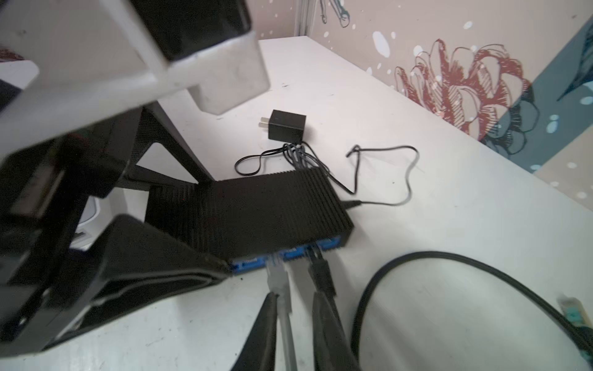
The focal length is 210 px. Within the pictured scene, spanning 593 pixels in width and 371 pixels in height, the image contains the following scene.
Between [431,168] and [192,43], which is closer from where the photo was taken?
[192,43]

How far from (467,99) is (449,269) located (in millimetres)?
336

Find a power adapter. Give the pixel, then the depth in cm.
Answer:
(286, 125), 27.6 cm

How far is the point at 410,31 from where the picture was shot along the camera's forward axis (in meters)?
0.43

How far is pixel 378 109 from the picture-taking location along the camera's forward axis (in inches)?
15.04

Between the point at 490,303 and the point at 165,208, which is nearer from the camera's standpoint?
the point at 165,208

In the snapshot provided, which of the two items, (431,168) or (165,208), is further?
(431,168)

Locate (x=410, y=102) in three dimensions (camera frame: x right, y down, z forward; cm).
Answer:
(23.0, -14.9, 41.5)

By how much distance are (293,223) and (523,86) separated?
16.99 inches

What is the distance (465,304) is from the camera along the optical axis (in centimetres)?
18.2

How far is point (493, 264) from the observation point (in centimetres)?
20.9

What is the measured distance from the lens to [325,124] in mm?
332

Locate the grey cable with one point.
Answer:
[287,334]

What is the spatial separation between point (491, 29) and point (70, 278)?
1.777 feet

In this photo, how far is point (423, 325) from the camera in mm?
168

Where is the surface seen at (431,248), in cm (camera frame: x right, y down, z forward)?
(13.8, 6.3, 21.2)

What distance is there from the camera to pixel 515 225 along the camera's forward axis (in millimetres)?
244

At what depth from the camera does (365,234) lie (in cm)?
21.4

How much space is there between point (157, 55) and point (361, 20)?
590 mm
